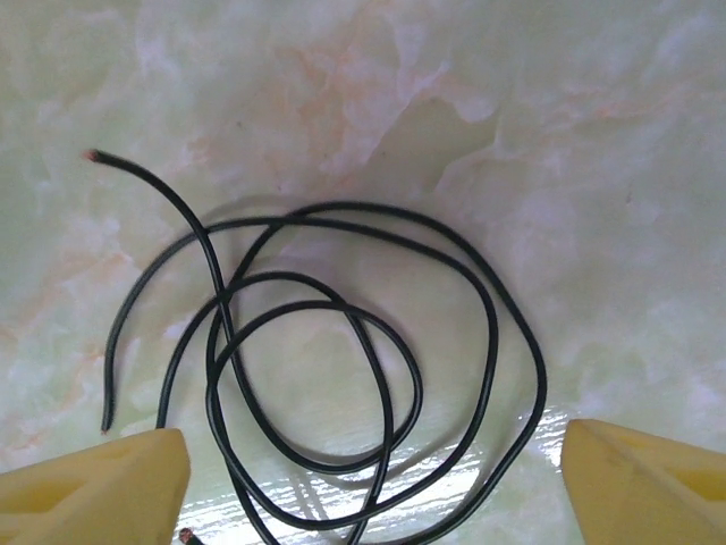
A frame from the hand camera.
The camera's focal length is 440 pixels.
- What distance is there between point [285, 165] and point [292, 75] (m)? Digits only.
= 0.032
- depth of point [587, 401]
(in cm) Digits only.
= 15.3
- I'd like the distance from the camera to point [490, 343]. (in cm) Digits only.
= 15.3
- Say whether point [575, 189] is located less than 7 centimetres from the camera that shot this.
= no
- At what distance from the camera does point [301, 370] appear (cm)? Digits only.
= 16.1
